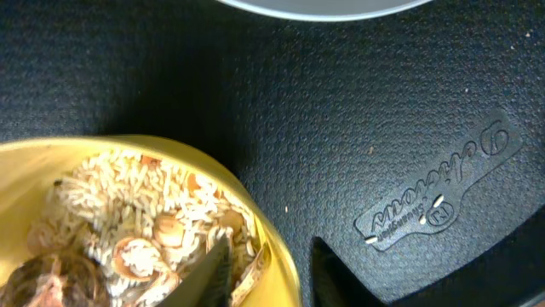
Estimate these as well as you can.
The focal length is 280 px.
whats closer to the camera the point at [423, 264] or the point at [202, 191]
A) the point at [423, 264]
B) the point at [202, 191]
B) the point at [202, 191]
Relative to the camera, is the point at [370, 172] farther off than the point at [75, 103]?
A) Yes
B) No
A) Yes
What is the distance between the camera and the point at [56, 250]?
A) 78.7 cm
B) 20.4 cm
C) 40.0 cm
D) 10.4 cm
D) 10.4 cm
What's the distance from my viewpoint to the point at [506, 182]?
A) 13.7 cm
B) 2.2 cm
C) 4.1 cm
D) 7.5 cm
A) 13.7 cm
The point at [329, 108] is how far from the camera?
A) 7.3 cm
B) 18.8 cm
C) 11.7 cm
C) 11.7 cm
